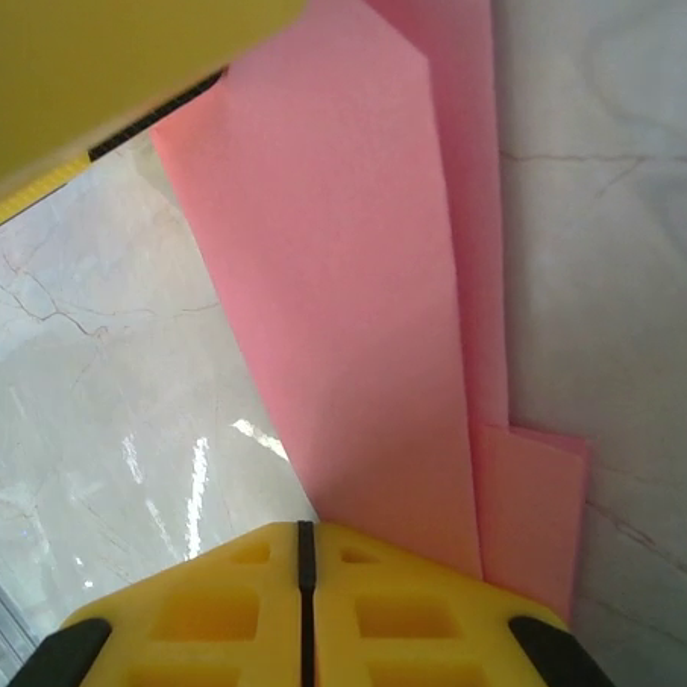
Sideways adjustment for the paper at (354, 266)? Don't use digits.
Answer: Right five millimetres
